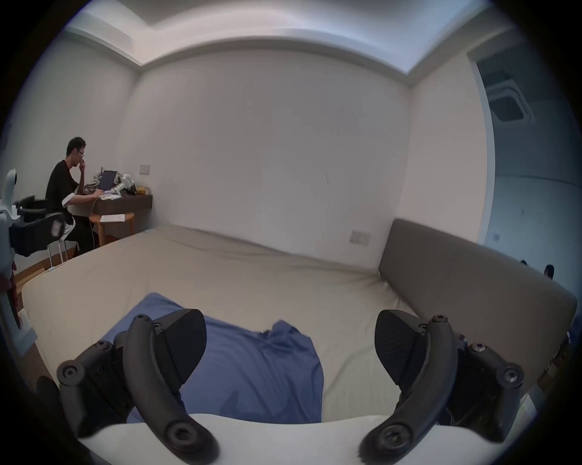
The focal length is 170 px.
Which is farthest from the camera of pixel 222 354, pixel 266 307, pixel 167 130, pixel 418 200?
pixel 167 130

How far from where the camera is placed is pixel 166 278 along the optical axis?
0.678m

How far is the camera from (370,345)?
56.0 centimetres

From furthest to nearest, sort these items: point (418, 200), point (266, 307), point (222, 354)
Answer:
point (418, 200) → point (266, 307) → point (222, 354)

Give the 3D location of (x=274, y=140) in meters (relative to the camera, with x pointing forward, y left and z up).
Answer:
(1.235, 0.135, 0.733)

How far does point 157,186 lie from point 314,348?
1.850 m

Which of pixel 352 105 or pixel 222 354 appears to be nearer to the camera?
pixel 222 354

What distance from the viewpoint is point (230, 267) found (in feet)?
3.197

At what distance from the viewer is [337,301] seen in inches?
34.22

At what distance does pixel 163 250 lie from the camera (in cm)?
90.6

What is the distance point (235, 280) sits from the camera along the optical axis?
859 millimetres

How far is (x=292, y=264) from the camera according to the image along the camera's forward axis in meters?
1.208

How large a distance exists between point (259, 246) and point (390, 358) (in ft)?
4.453

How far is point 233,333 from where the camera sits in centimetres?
51.8

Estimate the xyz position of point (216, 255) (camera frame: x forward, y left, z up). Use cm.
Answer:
(106.3, 49.6, -15.3)

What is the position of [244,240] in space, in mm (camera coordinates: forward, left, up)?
(1426, 398, -65)

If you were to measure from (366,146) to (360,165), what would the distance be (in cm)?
17.9

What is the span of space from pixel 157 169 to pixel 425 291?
93.80 inches

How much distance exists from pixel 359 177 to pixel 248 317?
1264 mm

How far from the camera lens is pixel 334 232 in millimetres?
1391

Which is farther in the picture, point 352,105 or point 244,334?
point 352,105

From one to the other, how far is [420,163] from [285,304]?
4.638ft

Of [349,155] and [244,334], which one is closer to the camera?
[244,334]
